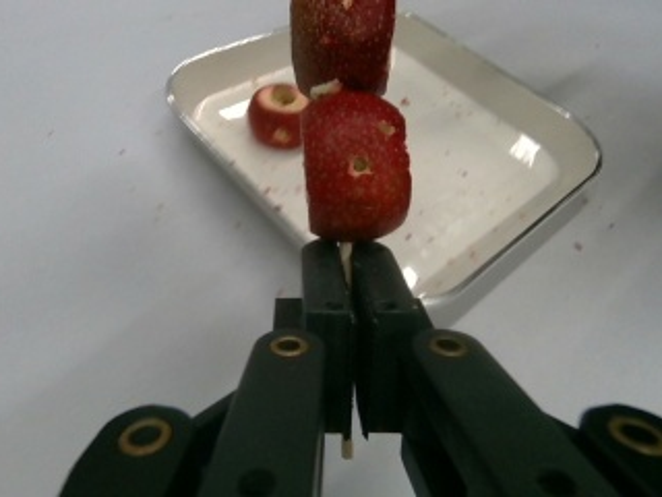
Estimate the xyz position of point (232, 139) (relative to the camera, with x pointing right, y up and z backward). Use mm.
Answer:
(-43, 47, -192)

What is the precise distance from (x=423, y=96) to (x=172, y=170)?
133 millimetres

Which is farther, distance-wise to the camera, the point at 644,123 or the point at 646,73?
the point at 646,73

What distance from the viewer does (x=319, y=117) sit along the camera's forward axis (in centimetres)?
7.9

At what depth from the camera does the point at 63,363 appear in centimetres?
12.8

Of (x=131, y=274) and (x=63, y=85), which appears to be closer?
(x=131, y=274)

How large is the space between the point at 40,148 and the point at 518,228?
0.20 m

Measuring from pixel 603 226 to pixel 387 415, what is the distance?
17.6cm

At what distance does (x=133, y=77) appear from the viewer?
210mm

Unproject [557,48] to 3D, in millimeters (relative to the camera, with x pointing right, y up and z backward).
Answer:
(143, 127, -296)

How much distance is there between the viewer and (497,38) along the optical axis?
0.956ft

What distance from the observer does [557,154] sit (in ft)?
0.72

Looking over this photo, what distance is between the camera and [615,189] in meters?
0.22

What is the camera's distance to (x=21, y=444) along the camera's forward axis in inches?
4.49

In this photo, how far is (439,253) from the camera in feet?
0.57

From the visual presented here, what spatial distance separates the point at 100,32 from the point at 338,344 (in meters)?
0.24
